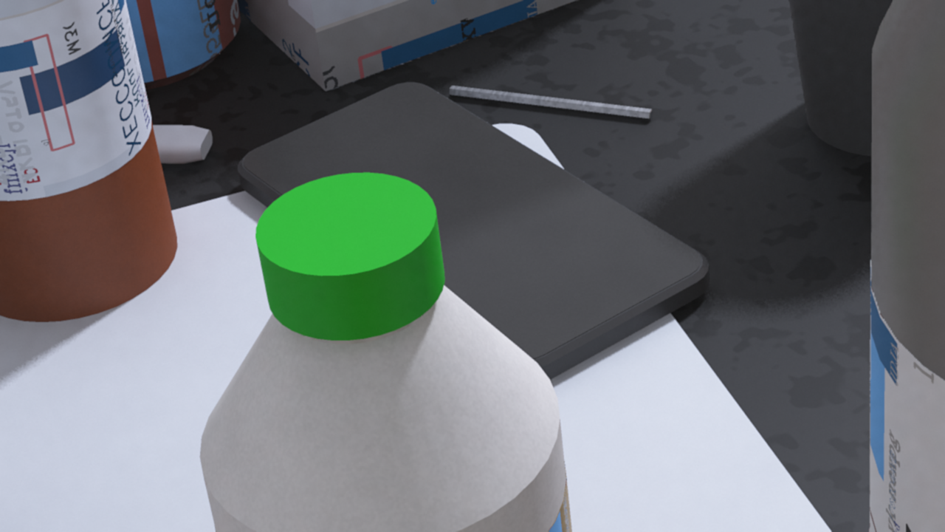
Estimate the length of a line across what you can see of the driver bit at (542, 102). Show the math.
Real size: about 6.5 cm
Edges: (448, 91), (652, 115)
Apparent size = sqrt((652 - 448)^2 + (115 - 91)^2) = 205 px
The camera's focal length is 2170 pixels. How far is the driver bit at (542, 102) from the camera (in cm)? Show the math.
Depth = focal length * real size / apparent size = 2170 * 6.5 / 205 = 68.8 cm
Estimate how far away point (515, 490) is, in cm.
36.3
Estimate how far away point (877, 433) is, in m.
0.325
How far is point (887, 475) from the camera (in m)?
0.324
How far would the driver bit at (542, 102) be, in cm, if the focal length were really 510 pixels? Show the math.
Depth = focal length * real size / apparent size = 510 * 6.5 / 205 = 16.2 cm
